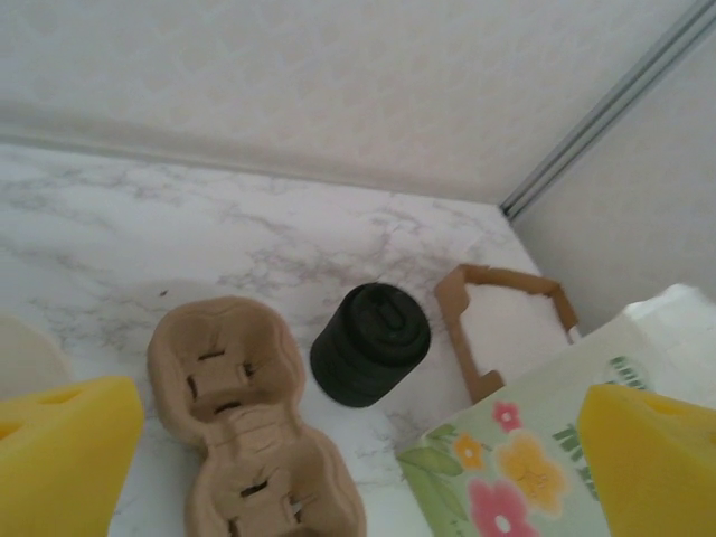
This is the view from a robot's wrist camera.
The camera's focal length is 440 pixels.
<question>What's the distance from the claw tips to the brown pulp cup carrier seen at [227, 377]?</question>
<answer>Estimated at 28.7 cm.</answer>
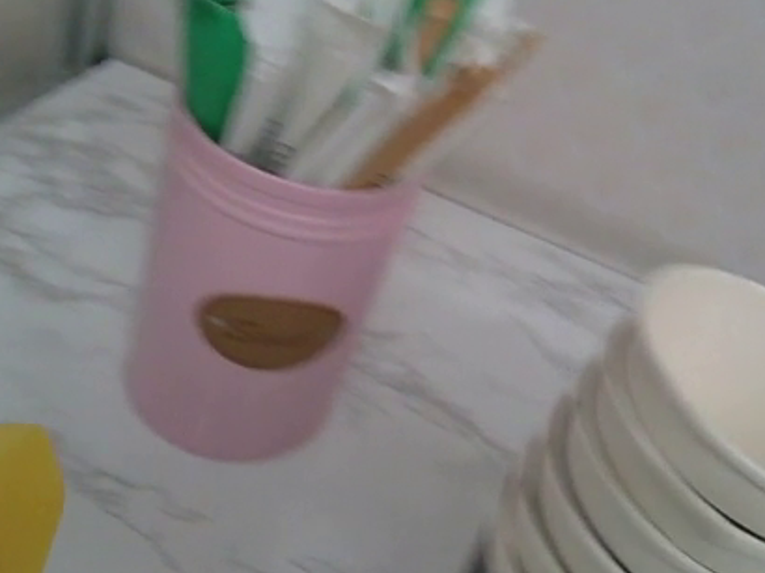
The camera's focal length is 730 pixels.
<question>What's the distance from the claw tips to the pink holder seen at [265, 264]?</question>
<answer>Estimated at 18.2 cm.</answer>
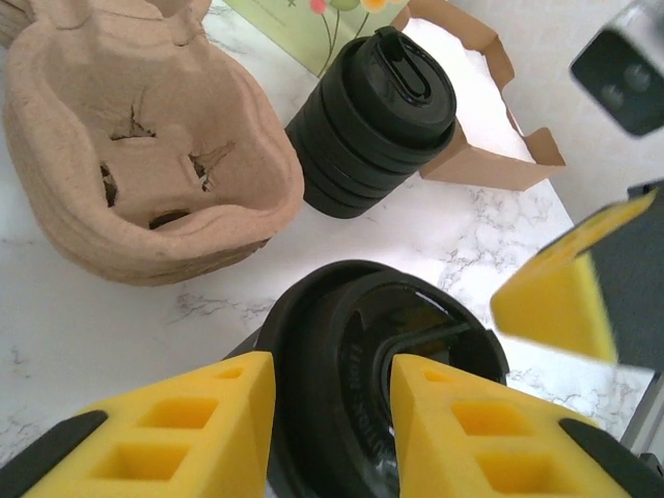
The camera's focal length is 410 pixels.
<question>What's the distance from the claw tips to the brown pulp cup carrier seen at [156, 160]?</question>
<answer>Estimated at 15.1 cm.</answer>
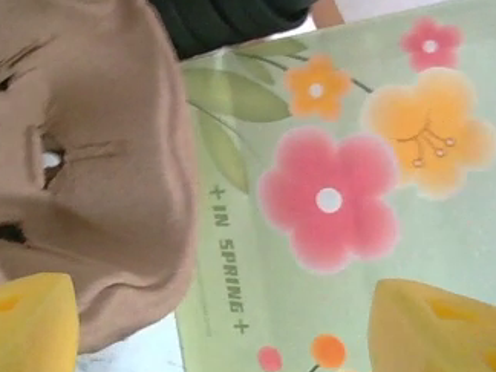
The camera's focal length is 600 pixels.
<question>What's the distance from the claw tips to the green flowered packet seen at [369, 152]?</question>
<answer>Estimated at 19.1 cm.</answer>
